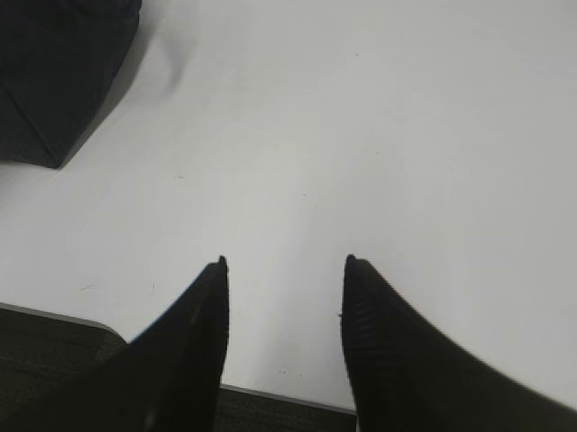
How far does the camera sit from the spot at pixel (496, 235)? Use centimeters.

38.8 cm.

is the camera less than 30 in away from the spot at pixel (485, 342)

Yes.

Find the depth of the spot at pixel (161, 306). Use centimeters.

33.5 cm.

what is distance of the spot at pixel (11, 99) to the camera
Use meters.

0.324 m.

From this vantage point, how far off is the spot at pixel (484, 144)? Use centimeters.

44.7 cm.

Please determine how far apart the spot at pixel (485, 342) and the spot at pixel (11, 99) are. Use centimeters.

39.3 cm.

